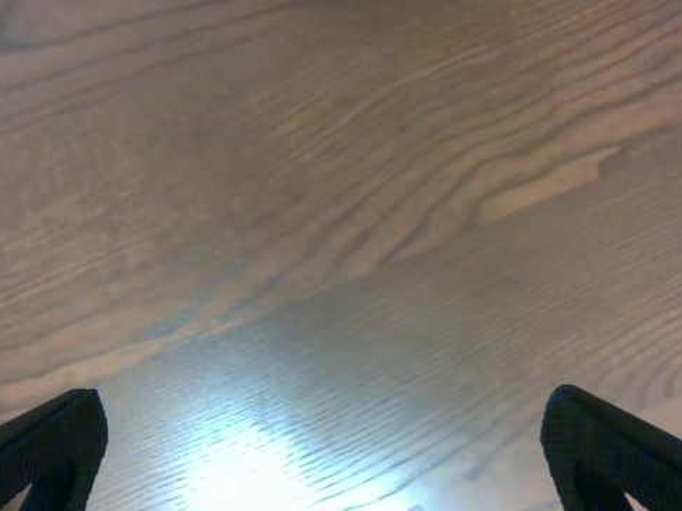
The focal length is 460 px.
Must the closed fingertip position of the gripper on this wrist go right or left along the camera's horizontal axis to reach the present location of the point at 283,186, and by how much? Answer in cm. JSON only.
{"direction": "left", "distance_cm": 3.8}

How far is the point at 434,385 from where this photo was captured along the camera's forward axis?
0.351m

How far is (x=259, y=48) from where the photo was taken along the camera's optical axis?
0.332 m

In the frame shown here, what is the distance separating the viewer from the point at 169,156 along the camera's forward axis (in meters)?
0.331

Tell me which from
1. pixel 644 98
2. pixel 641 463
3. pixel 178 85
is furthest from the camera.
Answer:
pixel 644 98

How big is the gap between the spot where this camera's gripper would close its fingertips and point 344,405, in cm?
26.4

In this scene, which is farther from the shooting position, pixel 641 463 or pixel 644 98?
pixel 644 98

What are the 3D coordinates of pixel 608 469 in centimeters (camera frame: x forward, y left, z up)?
(7.7, -4.4, -3.5)

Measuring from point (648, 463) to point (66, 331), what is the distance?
36.2cm

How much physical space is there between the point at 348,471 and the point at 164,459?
0.457 feet

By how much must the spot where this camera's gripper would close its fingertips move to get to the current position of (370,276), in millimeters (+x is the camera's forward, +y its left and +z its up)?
(249, -26, 19)

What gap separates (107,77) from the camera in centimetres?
32.5

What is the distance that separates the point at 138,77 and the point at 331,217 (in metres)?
0.174

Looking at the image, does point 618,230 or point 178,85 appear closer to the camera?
point 178,85

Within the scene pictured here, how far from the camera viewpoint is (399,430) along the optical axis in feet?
1.151

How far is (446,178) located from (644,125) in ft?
0.510

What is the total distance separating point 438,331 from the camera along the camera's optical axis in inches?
13.76

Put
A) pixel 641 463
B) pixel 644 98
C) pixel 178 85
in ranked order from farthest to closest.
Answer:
1. pixel 644 98
2. pixel 178 85
3. pixel 641 463

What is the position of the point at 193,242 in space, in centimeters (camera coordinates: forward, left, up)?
(33.4, 10.8, 1.0)

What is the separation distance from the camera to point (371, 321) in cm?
34.6

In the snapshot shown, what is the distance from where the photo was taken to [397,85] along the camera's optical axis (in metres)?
0.340

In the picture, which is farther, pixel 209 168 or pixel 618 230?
pixel 618 230

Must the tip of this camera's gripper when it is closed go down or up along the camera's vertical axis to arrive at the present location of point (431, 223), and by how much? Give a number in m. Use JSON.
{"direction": "up", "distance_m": 0.058}

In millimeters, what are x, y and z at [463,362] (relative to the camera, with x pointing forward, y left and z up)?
(352, -92, -81)

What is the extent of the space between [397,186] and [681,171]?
0.713 ft

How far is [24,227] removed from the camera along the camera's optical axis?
12.81 inches

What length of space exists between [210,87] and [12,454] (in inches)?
12.12
